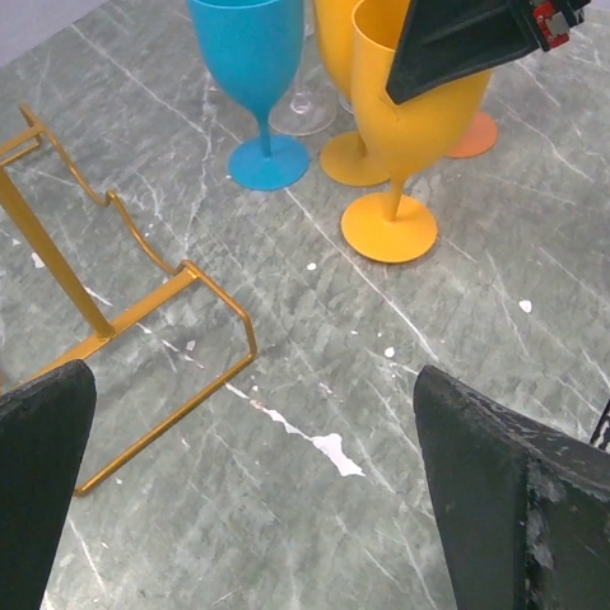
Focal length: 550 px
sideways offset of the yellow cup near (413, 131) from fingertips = Right by 8.4 cm.
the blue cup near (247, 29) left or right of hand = Left.
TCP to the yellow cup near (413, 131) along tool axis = 19.7 cm.
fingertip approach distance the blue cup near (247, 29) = 28.6 cm.
